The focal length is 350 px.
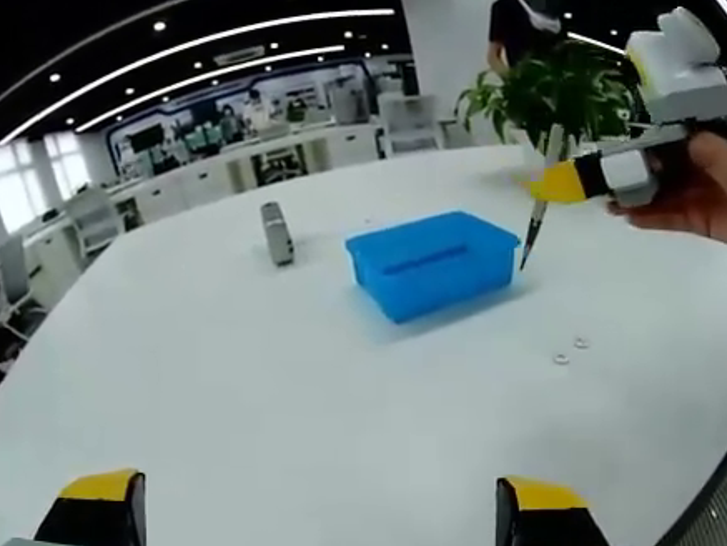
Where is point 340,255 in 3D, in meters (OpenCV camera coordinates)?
(-0.033, -0.025, 0.504)

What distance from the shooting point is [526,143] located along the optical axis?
0.715 m

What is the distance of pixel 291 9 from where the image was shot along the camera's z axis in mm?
3758

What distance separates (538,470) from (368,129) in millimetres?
2823

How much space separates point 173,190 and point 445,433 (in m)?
2.754

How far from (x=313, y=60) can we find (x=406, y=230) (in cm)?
562.4

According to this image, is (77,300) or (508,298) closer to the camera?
(508,298)

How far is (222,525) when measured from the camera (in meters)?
0.169

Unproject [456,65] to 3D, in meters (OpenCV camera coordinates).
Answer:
(0.924, -1.973, 2.845)

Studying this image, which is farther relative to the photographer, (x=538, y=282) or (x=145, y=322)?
(x=145, y=322)

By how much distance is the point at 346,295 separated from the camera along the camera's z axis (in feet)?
1.322

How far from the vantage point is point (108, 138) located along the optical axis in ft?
14.652

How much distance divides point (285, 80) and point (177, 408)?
571.2cm

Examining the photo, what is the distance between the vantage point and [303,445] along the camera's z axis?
0.744ft

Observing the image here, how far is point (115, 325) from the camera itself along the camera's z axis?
0.423 meters

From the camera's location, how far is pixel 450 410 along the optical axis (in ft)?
0.786

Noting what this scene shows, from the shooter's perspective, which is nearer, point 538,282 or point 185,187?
point 538,282

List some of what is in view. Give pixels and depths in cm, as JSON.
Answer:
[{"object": "white table", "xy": [321, 393], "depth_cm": 27.2}, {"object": "plant", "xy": [554, 92], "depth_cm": 53.4}]
